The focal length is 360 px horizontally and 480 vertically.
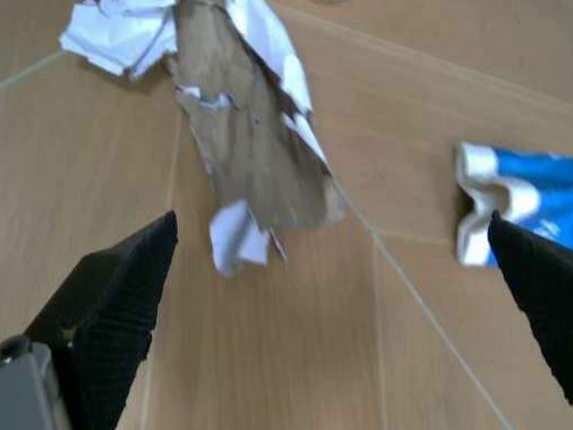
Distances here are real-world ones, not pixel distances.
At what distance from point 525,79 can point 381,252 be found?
0.248m

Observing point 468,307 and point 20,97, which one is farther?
point 468,307

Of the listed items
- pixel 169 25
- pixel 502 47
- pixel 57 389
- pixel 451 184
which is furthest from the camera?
pixel 502 47

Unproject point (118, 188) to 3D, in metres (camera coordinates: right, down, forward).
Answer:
(-0.103, -0.012, 0.223)

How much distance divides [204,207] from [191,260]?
2.8cm

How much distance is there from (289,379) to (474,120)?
9.78 inches

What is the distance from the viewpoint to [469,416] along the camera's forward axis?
0.800ft

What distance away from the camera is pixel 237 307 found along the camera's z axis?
22.2cm

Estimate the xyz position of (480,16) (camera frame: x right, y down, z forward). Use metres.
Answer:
(0.208, -0.160, 0.380)

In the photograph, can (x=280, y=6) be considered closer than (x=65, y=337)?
No

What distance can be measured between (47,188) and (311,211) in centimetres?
16.3

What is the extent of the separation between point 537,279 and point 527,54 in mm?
380

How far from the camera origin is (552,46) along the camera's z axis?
0.404 metres

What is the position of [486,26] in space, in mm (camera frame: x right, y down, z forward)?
(213, -151, 378)

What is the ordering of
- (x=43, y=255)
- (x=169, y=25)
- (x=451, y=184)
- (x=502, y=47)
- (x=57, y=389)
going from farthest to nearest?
(x=502, y=47), (x=451, y=184), (x=169, y=25), (x=43, y=255), (x=57, y=389)

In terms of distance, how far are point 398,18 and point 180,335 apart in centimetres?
28.7

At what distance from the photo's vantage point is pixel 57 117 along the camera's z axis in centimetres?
22.4

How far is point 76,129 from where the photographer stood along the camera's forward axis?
22.5 centimetres

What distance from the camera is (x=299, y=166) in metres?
0.258

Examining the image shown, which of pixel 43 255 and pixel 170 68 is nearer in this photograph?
pixel 43 255

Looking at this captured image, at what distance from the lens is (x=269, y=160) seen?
0.255m

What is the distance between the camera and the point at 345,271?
0.816ft

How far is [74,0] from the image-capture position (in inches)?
9.85
